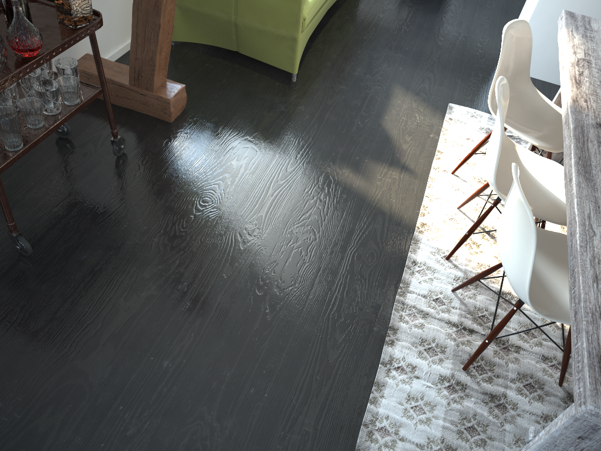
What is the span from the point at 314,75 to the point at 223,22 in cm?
66

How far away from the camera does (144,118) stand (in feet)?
9.43

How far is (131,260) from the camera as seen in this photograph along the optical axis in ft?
7.17

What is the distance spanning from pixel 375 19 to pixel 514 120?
2010mm

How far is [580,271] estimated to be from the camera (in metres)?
1.40

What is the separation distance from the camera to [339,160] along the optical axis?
286 centimetres

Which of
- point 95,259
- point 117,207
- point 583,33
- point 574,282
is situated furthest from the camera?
point 583,33

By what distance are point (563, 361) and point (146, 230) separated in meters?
1.79

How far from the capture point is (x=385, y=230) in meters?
2.53

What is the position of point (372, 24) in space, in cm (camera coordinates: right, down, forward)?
(58, -160, 414)

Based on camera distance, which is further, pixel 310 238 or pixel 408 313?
pixel 310 238

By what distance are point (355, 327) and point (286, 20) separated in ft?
6.45

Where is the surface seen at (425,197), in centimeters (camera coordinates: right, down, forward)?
(65, -15, 273)

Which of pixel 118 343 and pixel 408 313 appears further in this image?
pixel 408 313

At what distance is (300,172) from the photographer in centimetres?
274

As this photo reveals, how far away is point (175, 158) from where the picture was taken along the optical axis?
2677mm

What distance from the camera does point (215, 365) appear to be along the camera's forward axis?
1.91m

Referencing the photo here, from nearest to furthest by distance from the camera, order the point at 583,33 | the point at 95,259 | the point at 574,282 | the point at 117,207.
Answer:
the point at 574,282 → the point at 95,259 → the point at 117,207 → the point at 583,33

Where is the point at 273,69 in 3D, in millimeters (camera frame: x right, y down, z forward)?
(-180, -1030, 3441)

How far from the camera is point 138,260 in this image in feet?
7.19

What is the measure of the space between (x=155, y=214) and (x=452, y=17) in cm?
334

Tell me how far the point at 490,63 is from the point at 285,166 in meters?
2.14

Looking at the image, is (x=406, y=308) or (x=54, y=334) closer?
(x=54, y=334)
